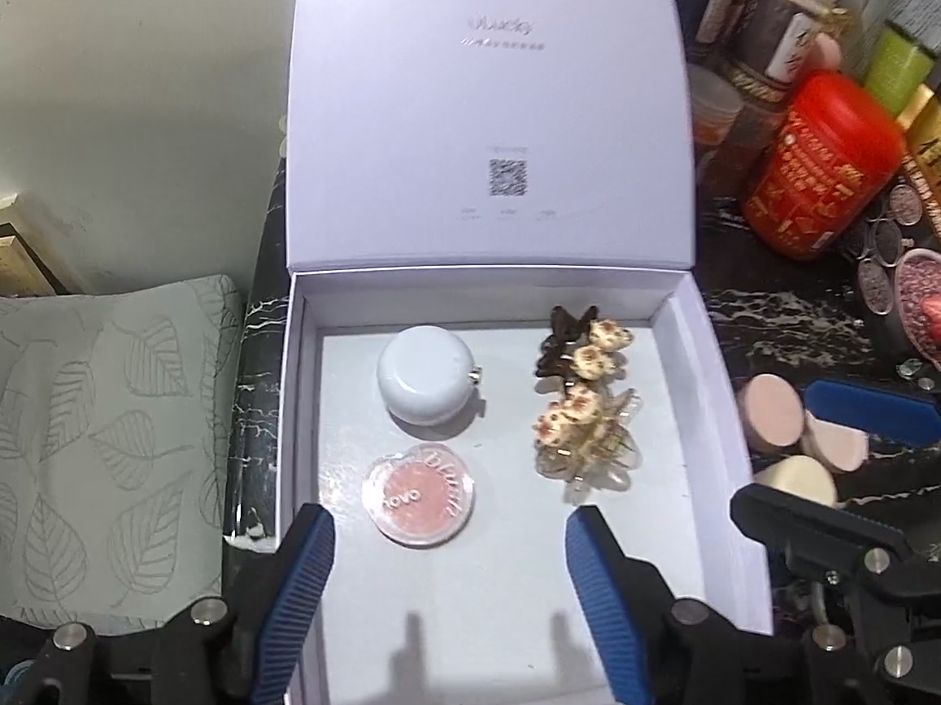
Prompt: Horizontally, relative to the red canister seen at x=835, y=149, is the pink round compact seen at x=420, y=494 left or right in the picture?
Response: left

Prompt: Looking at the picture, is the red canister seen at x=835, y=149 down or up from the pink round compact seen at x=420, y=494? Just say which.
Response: up

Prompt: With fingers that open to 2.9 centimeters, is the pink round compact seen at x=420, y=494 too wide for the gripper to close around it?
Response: yes

